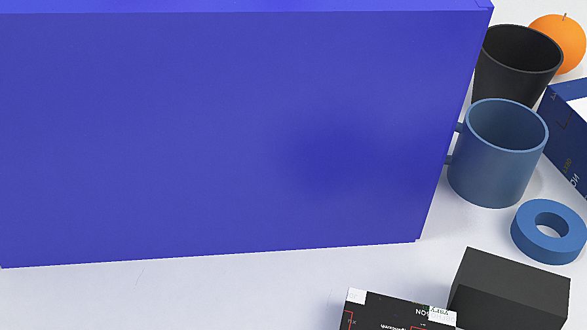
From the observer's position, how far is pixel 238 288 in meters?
0.616

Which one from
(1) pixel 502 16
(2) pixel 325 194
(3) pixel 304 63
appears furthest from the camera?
(1) pixel 502 16

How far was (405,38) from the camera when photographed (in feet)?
1.658

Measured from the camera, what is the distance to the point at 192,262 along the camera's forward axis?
631 millimetres

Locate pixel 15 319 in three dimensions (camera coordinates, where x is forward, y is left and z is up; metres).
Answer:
(0.574, 0.221, -0.123)

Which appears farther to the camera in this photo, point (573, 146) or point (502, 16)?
point (502, 16)

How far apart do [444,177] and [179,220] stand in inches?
11.28

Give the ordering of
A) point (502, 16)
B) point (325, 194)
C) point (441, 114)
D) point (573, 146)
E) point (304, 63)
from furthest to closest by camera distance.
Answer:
1. point (502, 16)
2. point (573, 146)
3. point (325, 194)
4. point (441, 114)
5. point (304, 63)

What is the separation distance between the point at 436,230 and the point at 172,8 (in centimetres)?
34.6

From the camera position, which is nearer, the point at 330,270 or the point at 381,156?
the point at 381,156

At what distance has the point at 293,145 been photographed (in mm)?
560

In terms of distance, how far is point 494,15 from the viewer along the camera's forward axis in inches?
38.43

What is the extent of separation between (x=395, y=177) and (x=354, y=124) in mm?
76

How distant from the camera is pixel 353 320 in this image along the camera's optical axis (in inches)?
22.51

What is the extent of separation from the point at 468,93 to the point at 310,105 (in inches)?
14.39

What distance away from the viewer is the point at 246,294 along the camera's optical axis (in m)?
0.612

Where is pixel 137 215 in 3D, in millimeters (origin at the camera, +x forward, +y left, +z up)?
(588, 127, -41)

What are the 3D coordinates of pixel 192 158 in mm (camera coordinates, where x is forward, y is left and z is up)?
(554, 77, 5)

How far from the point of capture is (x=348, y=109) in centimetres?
54.3

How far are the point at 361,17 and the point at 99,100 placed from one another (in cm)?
18.9

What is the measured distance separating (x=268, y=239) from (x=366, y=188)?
99mm

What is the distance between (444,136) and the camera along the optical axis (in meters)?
0.579
